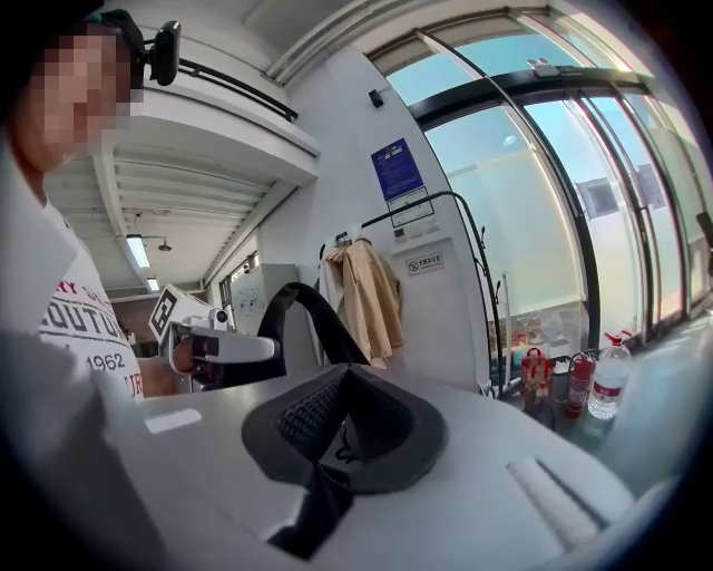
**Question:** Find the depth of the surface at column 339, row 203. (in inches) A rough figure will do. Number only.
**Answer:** 55

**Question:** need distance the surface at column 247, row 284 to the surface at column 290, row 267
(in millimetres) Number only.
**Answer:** 465

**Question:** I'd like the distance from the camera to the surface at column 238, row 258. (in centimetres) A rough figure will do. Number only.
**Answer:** 288

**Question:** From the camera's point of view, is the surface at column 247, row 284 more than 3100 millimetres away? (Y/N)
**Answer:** N

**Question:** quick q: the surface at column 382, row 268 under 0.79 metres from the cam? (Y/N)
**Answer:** N

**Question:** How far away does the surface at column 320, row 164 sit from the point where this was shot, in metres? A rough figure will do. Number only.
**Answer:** 1.50

